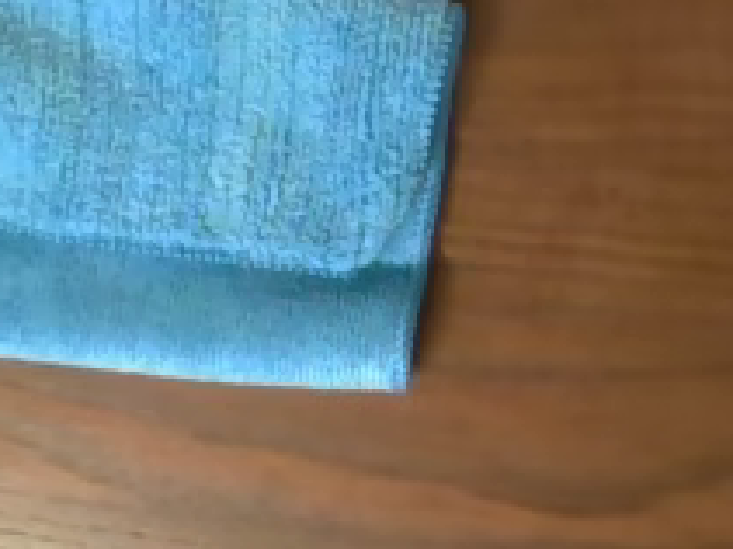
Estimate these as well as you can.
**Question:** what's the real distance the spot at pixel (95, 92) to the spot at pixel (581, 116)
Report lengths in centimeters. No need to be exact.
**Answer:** The distance separating the spot at pixel (95, 92) and the spot at pixel (581, 116) is roughly 13 cm.

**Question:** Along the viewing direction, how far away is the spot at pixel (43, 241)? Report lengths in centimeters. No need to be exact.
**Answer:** The spot at pixel (43, 241) appears at a camera distance of 31 cm.

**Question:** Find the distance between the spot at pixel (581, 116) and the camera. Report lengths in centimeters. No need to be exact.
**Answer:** In this image, the depth of the spot at pixel (581, 116) is roughly 31 cm.

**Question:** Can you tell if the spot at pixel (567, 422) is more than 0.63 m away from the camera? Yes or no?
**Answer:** no

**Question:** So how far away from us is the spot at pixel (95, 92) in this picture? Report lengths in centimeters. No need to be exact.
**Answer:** The camera is separated from the spot at pixel (95, 92) by 30 cm.

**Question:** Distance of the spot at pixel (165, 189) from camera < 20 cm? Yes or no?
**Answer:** no

